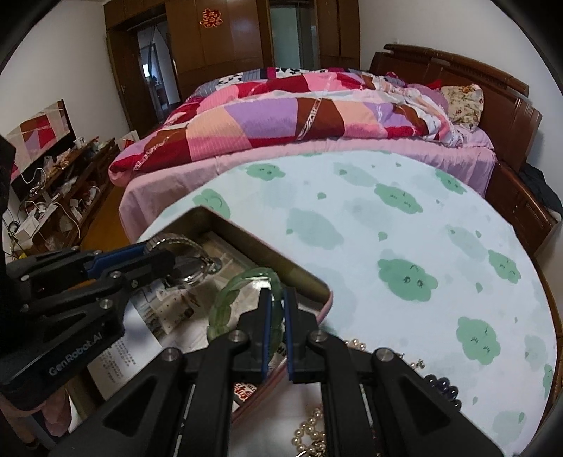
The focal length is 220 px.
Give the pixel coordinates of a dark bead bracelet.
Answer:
(442, 385)

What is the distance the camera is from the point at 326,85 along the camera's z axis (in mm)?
829

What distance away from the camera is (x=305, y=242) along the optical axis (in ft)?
0.712

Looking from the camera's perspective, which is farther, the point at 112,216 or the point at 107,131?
the point at 107,131

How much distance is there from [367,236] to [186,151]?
0.660 metres

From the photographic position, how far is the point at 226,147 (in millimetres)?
660

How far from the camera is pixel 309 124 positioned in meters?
0.668

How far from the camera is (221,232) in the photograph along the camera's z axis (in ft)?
0.682

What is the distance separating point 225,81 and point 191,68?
1478 millimetres

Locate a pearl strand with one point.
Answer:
(311, 432)

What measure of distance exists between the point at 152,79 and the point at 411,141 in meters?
4.273

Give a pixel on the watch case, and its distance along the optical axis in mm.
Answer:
(192,265), 158 mm

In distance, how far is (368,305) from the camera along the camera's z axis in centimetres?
16.6

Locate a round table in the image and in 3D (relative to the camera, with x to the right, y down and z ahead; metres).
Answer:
(405,225), at (0.151, -0.017, 0.216)

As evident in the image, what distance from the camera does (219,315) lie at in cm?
13.5

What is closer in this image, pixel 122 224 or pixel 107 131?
pixel 122 224

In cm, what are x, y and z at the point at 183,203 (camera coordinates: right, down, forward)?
(-12.2, -4.9, 26.6)

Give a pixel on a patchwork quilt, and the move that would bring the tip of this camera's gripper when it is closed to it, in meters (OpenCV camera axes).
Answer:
(299,120), offset (0.085, -0.453, 0.533)

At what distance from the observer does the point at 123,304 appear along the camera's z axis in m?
0.083

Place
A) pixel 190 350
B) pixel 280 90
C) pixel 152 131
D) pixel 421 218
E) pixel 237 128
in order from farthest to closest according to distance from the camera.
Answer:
1. pixel 152 131
2. pixel 280 90
3. pixel 237 128
4. pixel 421 218
5. pixel 190 350

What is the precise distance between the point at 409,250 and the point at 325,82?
1.034 meters

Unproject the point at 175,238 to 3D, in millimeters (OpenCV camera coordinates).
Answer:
(-73, -1, 146)
